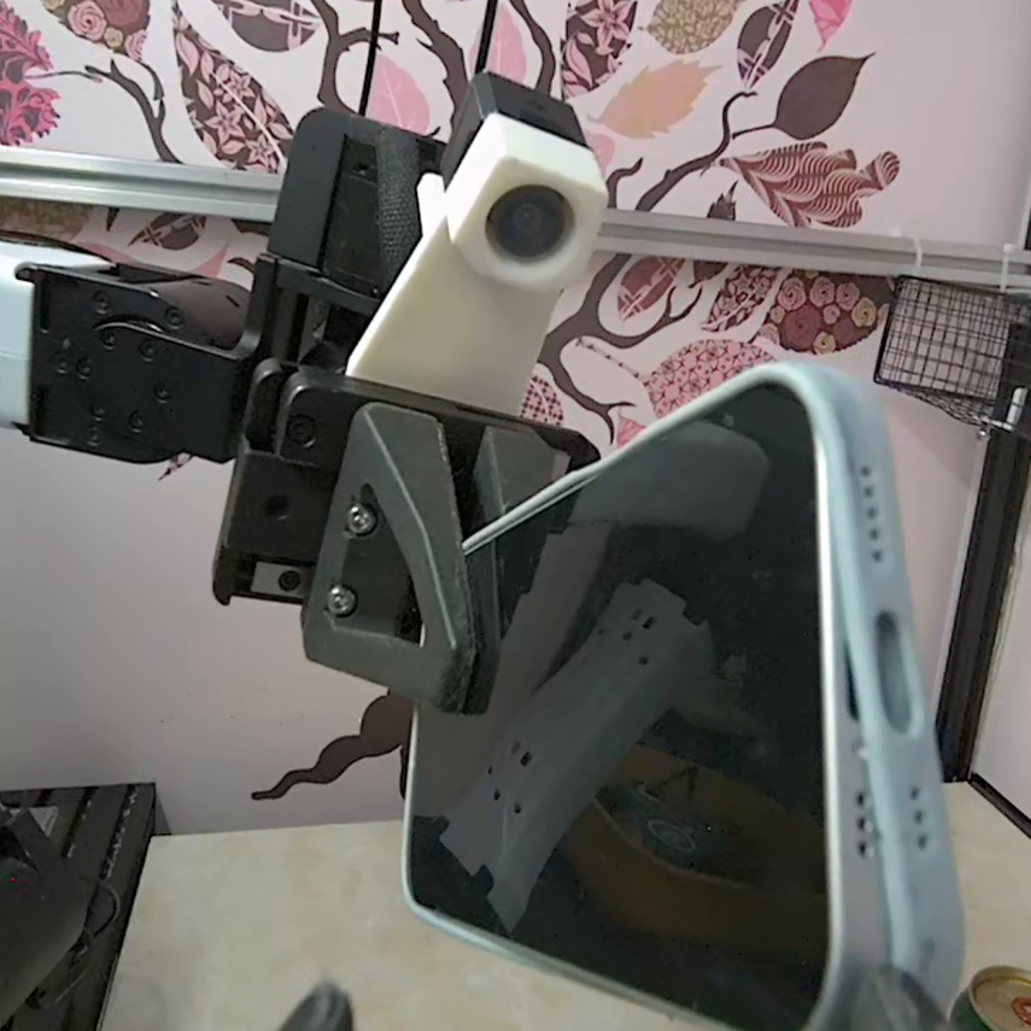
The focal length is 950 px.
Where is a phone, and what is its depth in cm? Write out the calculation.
Location: (685, 855)
Edges: (614, 455), (702, 1020)
Apparent span = √((702 - 614)² + (1020 - 455)²) = 572 px
Physical span ≈ 7.5 cm
Distance = focal length × physical span / apparent span = 950 × 7.5 / 572 = 12.5 cm
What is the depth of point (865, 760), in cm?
9.8
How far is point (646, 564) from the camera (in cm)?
13.8
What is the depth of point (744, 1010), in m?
0.106
